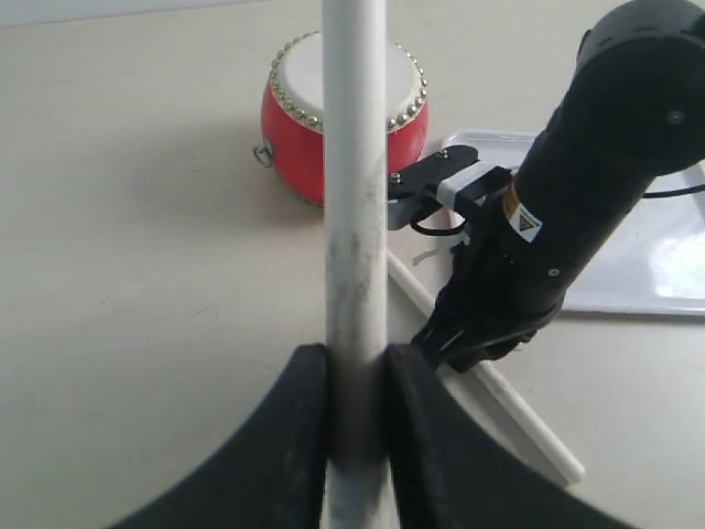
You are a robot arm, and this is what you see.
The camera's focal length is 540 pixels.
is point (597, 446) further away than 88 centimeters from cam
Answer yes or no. no
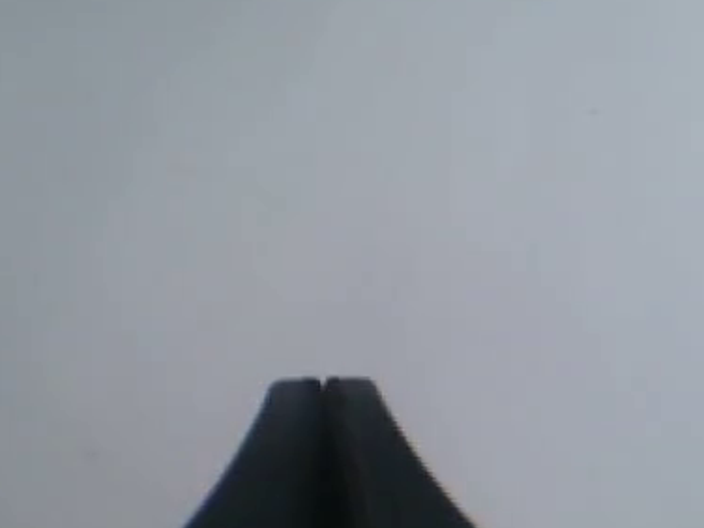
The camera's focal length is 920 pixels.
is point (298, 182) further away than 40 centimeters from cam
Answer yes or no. yes
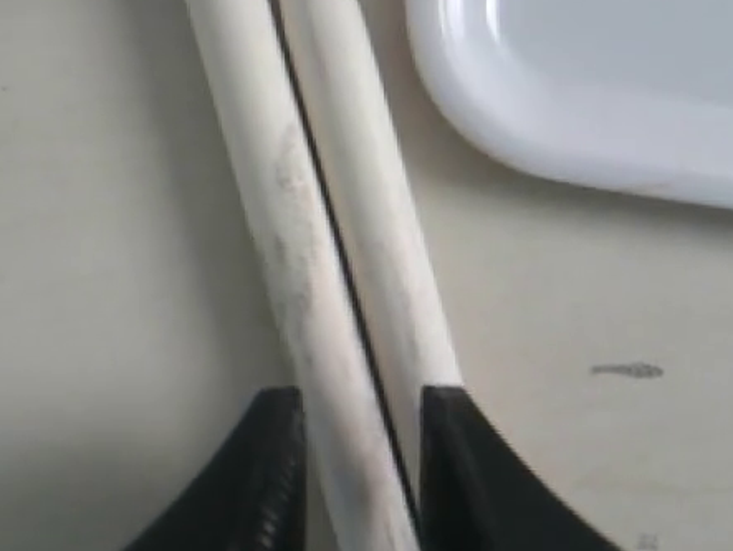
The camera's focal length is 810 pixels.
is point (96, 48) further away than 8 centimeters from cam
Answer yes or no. yes
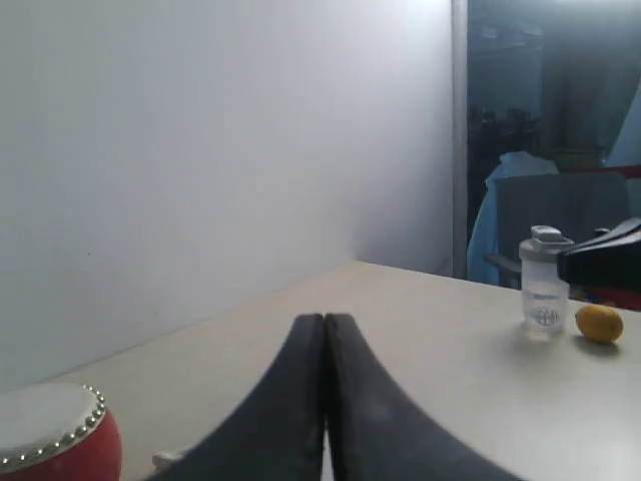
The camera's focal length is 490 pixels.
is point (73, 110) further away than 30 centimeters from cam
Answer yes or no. yes
